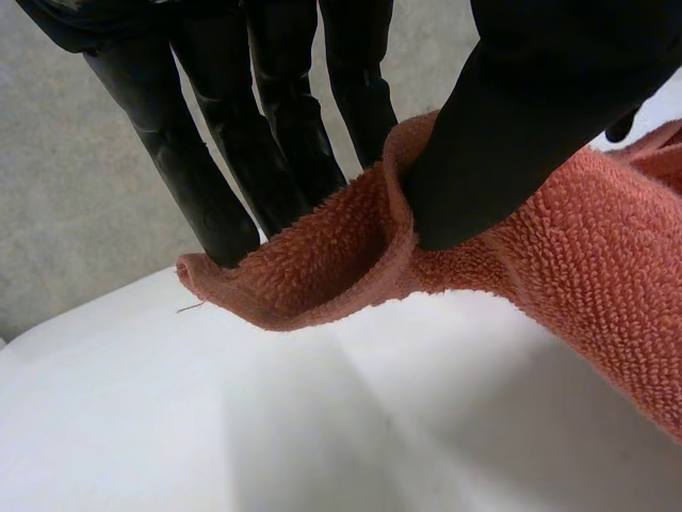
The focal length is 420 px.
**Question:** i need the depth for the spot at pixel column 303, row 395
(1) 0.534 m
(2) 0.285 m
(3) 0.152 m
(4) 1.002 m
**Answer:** 2

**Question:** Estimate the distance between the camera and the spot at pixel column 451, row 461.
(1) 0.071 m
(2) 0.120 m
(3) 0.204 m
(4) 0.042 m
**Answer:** 3

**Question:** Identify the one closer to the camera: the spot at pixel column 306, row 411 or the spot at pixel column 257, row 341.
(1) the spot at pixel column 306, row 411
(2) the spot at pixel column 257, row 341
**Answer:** 1

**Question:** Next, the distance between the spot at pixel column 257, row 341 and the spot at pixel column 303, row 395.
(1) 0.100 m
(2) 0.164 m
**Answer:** 1

